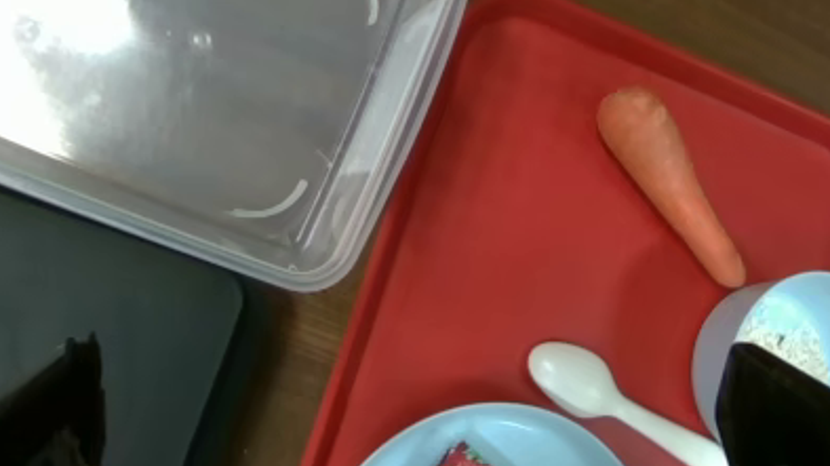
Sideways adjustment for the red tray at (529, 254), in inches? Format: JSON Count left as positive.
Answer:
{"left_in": -2.4}
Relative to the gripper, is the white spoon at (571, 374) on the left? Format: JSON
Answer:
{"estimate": false}
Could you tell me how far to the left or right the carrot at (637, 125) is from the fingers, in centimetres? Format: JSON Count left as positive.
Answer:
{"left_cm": -11.6}
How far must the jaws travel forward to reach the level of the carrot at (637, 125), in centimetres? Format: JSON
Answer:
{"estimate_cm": 25.6}
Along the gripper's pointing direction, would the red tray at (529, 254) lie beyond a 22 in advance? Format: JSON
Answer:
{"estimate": false}
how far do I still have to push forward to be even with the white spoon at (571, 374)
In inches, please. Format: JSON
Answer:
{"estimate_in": 7.7}
